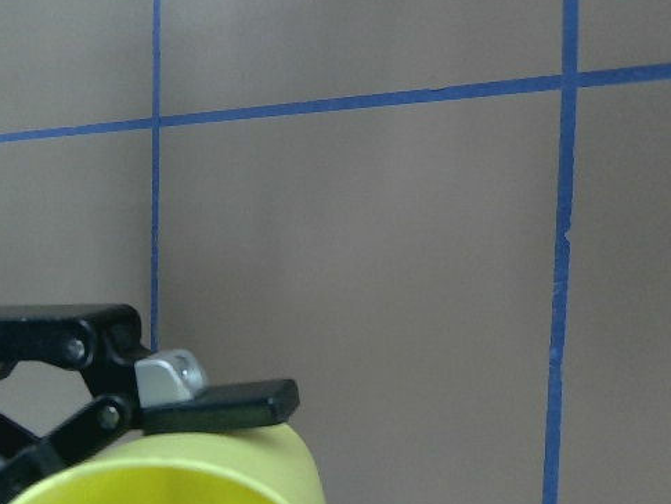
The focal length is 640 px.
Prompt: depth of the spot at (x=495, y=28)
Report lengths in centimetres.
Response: 46.2 cm.

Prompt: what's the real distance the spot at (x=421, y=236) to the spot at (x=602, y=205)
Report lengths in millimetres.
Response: 130 mm.

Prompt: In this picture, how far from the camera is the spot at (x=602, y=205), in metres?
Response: 0.429 m.

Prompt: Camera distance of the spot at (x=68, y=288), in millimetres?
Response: 732 mm.

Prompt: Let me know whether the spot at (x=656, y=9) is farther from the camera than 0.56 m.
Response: No.

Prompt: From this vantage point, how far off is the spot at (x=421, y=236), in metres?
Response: 0.497 m.

